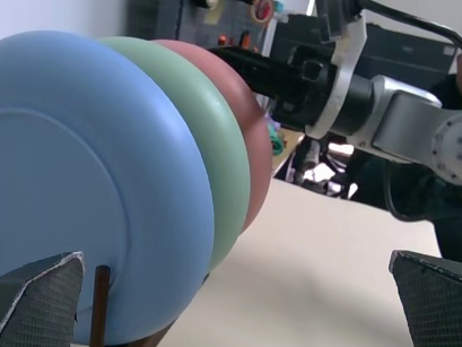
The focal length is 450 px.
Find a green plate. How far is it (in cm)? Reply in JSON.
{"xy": [202, 106], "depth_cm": 25.9}
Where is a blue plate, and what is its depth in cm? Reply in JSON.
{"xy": [62, 152], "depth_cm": 20.6}
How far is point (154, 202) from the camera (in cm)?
20.6
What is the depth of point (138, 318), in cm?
23.3
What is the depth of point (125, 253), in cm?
21.8
